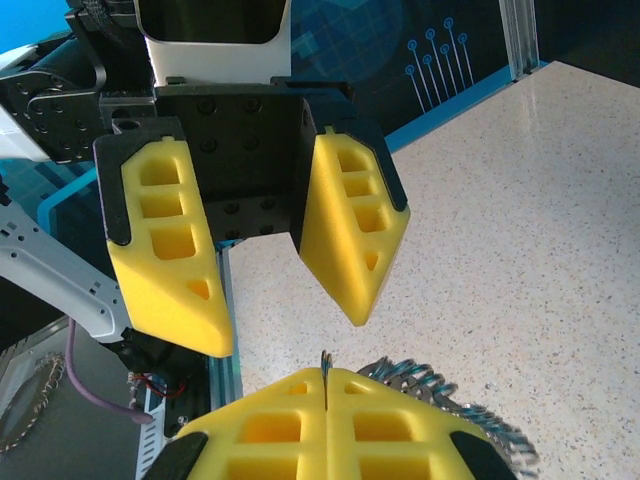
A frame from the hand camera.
[request] From this vantage point, how far off is the spot at pixel (x=207, y=104)?
[reply] 13.6 cm.
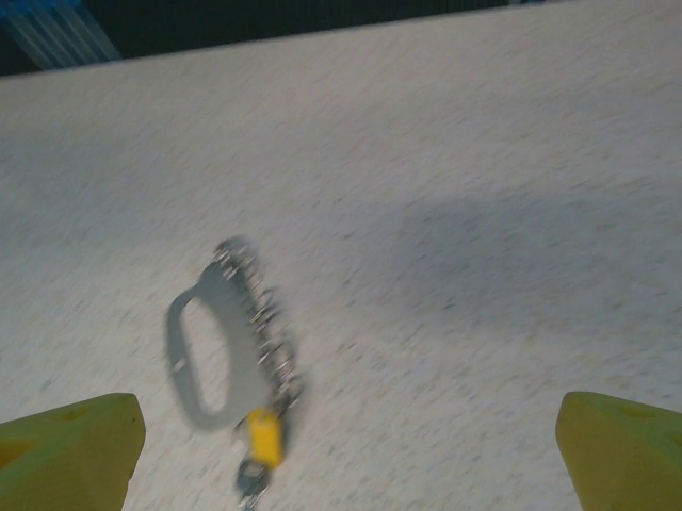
[request] From this vantage point, how far off is the spot at pixel (x=406, y=494)?
[reply] 25.9 cm.
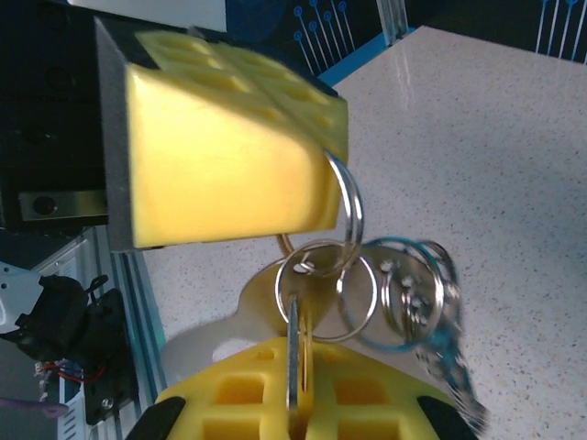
[request] From this vantage point, how far off is the spot at pixel (x=234, y=256)?
[reply] 53.3 cm.
